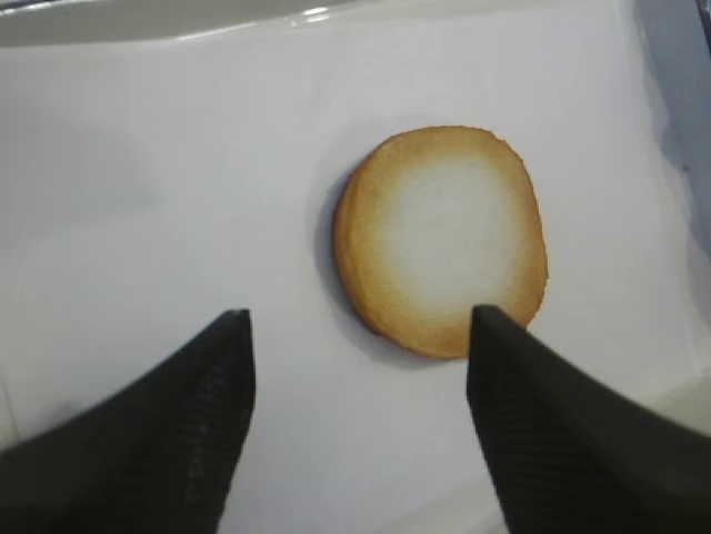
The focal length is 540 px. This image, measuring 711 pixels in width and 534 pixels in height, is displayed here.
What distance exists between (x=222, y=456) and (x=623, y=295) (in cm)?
24.3

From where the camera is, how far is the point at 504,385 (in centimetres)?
9.7

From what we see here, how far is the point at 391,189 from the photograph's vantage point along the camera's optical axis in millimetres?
216

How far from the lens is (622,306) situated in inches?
10.99

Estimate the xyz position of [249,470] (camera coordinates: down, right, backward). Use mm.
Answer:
(84, -40, -203)

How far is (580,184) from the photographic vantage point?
10.66 inches

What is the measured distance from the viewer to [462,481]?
0.781ft

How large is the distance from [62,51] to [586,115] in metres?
0.230

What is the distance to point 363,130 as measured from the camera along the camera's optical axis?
8.85 inches

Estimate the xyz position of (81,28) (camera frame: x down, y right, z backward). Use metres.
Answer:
(-0.070, -0.090, -0.180)

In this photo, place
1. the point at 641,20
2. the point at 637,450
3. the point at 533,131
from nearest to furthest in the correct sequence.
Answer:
the point at 637,450 → the point at 533,131 → the point at 641,20

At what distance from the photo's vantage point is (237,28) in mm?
205

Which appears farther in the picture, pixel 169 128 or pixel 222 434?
pixel 169 128

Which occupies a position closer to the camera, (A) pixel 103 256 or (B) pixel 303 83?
(A) pixel 103 256

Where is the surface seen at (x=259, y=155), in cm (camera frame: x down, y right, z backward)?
(-3.3, -3.7, -20.7)

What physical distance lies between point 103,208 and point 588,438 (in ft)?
0.551

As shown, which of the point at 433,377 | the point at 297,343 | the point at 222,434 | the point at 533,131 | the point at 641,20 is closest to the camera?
the point at 222,434

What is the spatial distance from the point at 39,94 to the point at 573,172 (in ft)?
0.752

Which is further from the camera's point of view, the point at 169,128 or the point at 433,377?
the point at 433,377

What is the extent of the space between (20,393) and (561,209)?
0.234 m

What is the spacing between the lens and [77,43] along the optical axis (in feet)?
0.600

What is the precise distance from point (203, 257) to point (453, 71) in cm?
13.5

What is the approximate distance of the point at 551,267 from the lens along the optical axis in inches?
10.31
